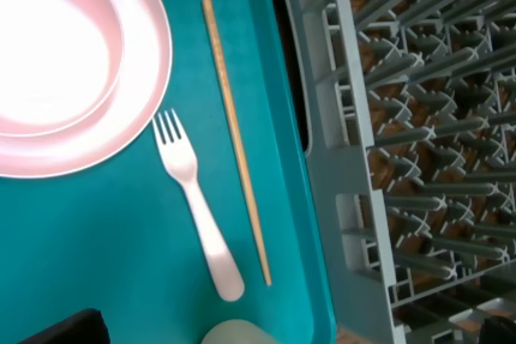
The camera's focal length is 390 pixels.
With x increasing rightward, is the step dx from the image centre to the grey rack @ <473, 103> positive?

yes

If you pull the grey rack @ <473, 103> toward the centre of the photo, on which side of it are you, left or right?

left

